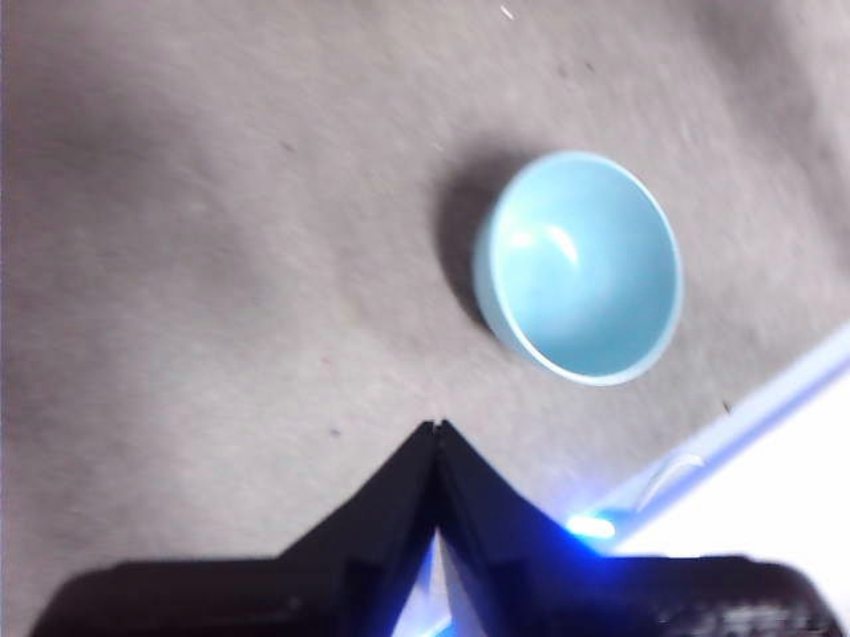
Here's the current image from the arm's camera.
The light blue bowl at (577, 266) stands 6 centimeters high.
